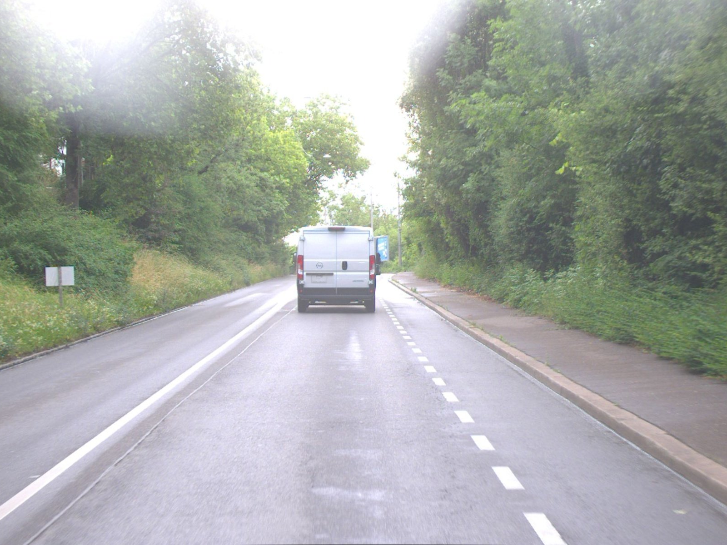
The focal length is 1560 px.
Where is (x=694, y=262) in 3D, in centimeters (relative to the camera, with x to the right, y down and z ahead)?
(474, -14, 2227)

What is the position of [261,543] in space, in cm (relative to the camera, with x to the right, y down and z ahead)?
(-54, 143, 827)

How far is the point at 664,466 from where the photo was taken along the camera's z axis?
1126 centimetres

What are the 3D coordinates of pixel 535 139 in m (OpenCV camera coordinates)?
(3.90, -3.00, 35.35)

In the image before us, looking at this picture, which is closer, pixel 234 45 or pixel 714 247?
pixel 714 247

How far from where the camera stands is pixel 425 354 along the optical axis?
23.2 m

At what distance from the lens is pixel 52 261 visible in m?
36.0

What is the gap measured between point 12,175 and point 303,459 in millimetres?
28284

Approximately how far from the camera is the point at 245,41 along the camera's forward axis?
187 ft

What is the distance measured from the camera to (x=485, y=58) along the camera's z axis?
44.6m

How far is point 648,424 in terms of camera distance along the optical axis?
12870 millimetres

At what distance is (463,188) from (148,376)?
1148 inches

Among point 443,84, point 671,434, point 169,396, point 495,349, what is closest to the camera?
point 671,434

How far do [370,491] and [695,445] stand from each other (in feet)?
9.22

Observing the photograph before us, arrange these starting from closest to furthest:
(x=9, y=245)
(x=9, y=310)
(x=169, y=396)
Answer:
(x=169, y=396) → (x=9, y=310) → (x=9, y=245)

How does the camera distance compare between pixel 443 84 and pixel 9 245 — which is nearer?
pixel 9 245

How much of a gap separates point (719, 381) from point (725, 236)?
683 cm

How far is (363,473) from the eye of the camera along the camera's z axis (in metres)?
10.9

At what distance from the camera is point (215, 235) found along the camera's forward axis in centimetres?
7468

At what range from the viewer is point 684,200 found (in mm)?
23813

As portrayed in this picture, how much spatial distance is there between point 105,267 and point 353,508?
29558 millimetres

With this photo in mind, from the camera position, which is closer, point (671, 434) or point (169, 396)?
point (671, 434)

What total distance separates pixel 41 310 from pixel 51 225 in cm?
827
